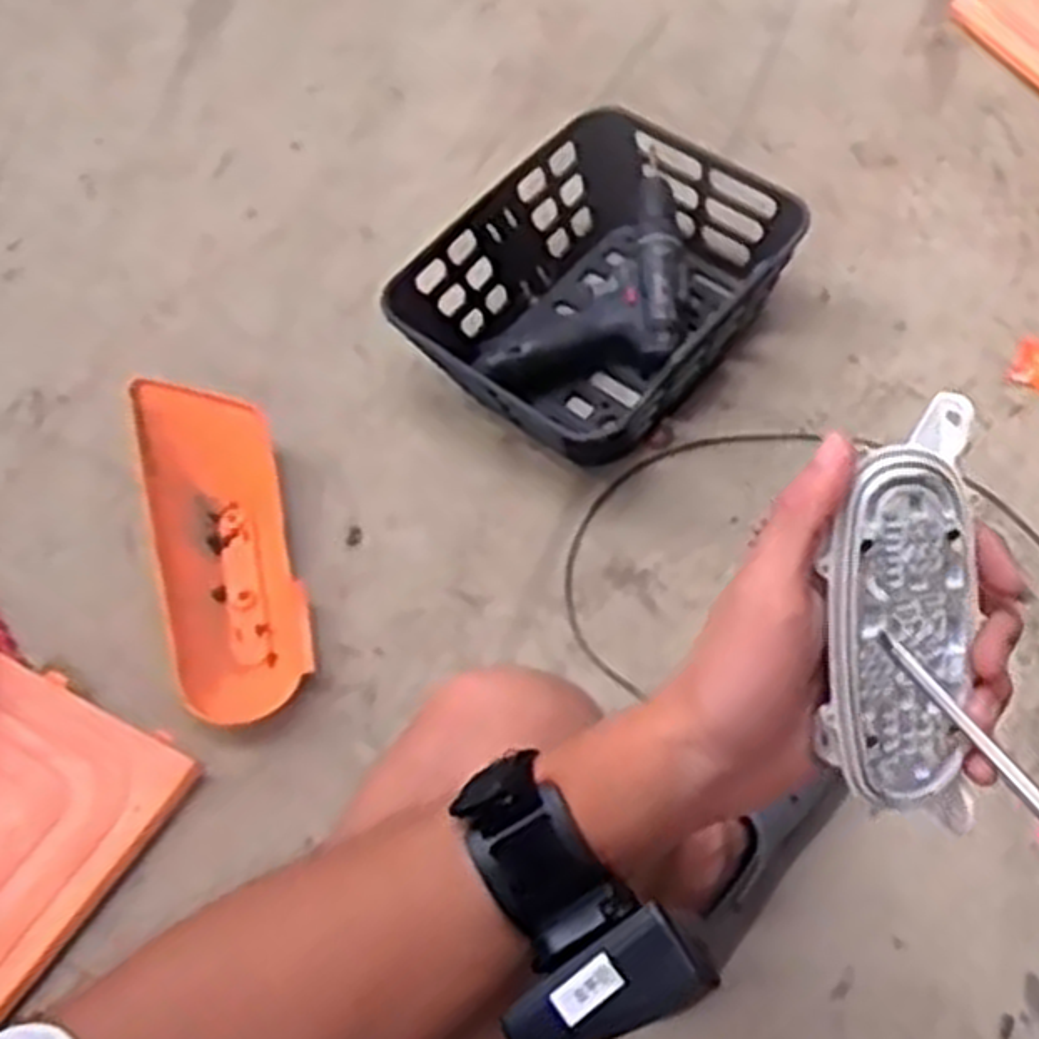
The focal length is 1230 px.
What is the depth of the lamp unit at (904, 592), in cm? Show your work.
Edge pixels: (940, 391), (945, 826)
Actual span ≈ 15.1 cm
Apparent span = √((945 - 940)² + (826 - 391)²) = 435 px
Distance = focal length × actual span / apparent span = 1230 × 15.1 / 435 = 42.7 cm
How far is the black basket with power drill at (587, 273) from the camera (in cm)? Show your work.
Edge pixels: (720, 156), (486, 406)
Actual span ≈ 30.9 cm
Apparent span = √((720 - 486)² + (406 - 156)²) = 342 px
Distance = focal length × actual span / apparent span = 1230 × 30.9 / 342 = 111.1 cm
